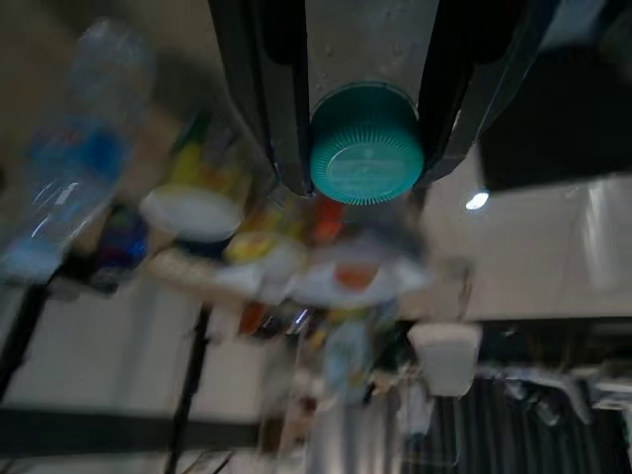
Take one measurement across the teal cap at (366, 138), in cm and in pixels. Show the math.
Actual span ≈ 2.9 cm
Edge pixels: (366, 83), (366, 203)
Apparent span = 203 - 83 = 120 px
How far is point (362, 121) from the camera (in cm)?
8.2
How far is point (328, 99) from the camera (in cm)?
9.0
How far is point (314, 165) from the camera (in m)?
0.09
